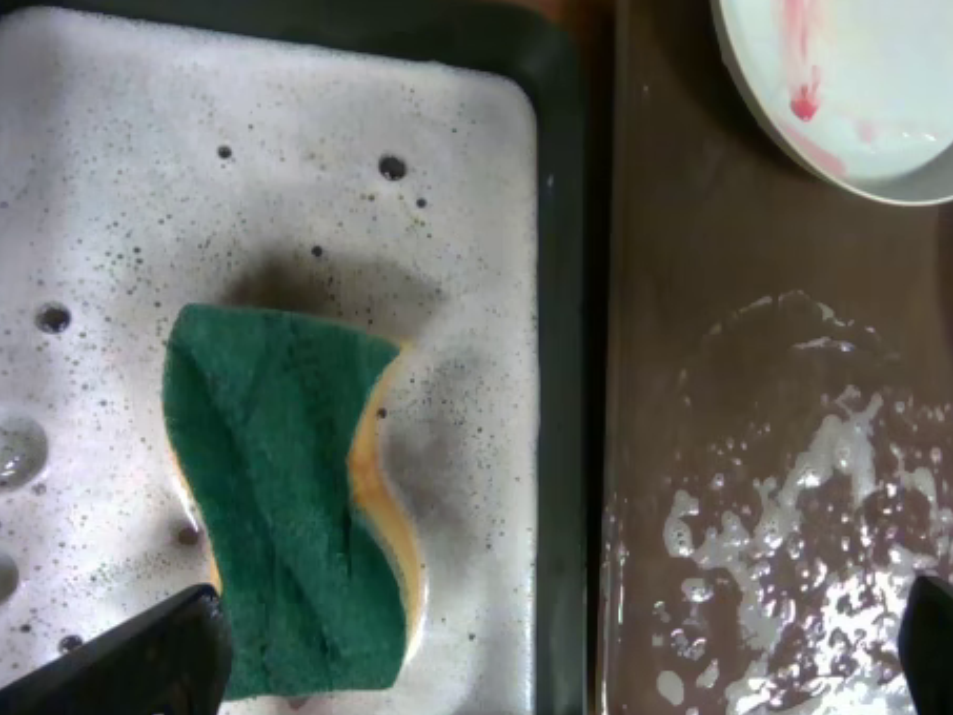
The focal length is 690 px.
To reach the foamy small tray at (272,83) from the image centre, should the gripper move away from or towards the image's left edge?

towards

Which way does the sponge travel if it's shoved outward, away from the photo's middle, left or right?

left

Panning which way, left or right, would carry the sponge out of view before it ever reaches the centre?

right

